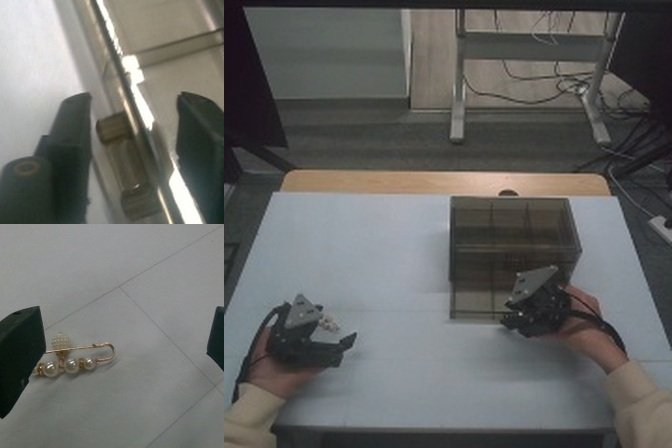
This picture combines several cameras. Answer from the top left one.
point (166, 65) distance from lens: 13.2 centimetres.
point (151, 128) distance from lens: 10.5 centimetres.
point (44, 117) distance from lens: 12.0 centimetres.
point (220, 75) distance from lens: 13.4 centimetres.
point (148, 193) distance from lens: 8.4 centimetres.
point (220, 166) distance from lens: 7.0 centimetres.
